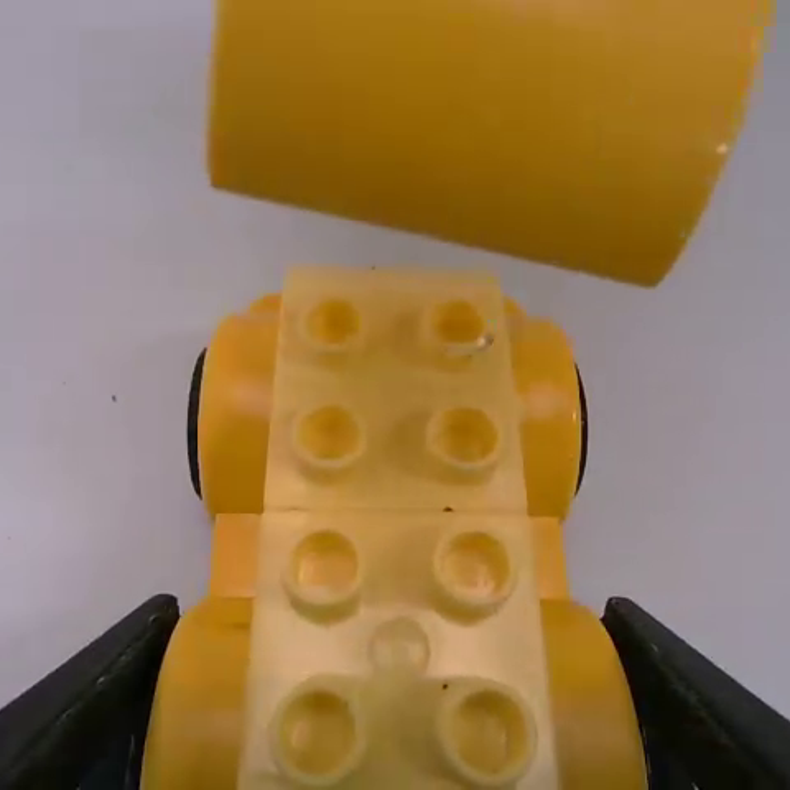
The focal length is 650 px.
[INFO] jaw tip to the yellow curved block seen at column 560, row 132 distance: 72 millimetres.
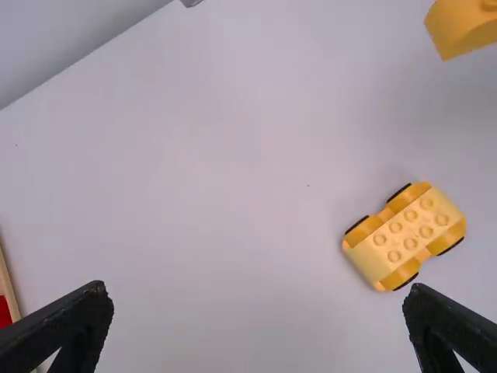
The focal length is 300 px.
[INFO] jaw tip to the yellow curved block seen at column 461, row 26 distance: 169 millimetres.
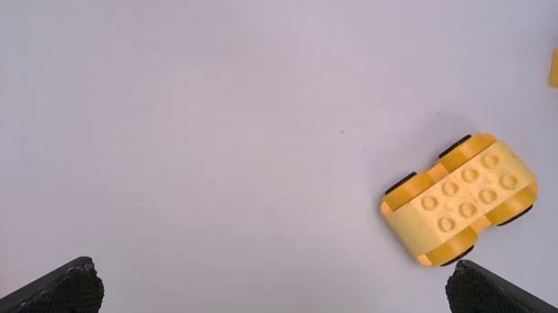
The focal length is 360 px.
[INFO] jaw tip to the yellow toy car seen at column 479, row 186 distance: 184 millimetres.
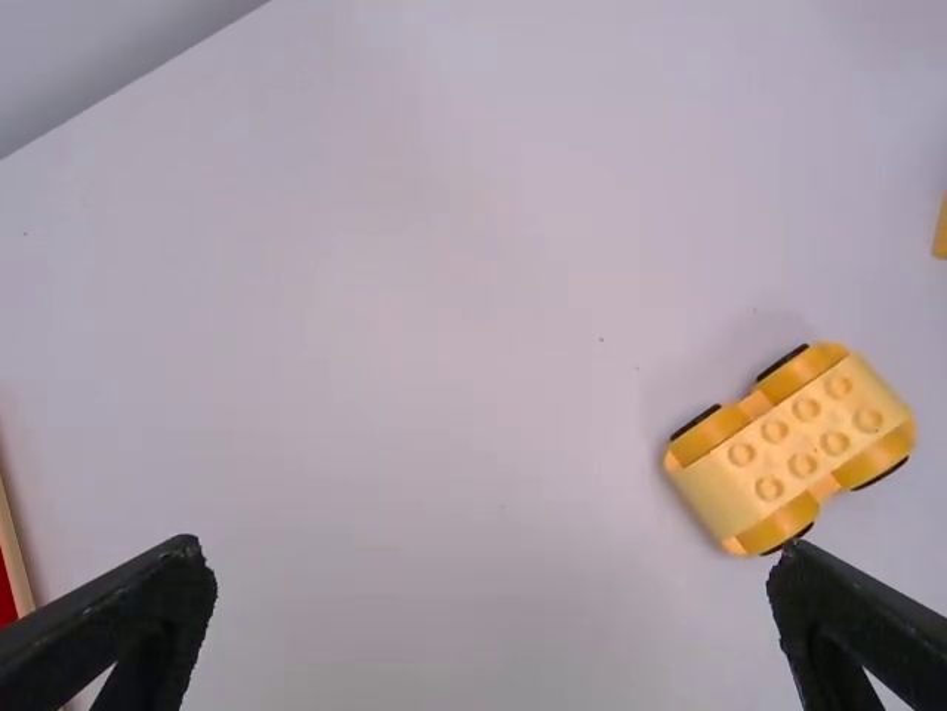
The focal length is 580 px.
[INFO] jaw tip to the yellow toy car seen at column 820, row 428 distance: 185 millimetres.
